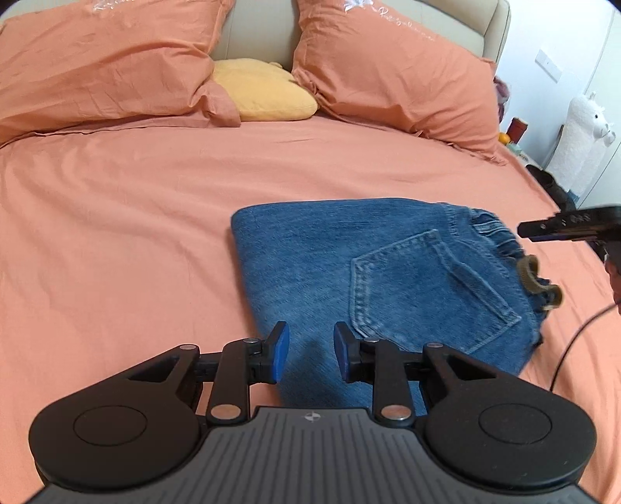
range to the point at [181, 415] = 5.6 cm
depth at the point at [473, 140] = 66.2 cm
the orange bed sheet seen at [116, 232]-to-beige headboard seen at [255, 35] depth gap = 29.3 cm
further back: the point at [113, 325] or the yellow cushion seen at [264, 92] = the yellow cushion seen at [264, 92]
farther from viewpoint the point at [278, 156] vs the point at [410, 332] = the point at [278, 156]
the point at [116, 145] distance to camera = 33.8 cm
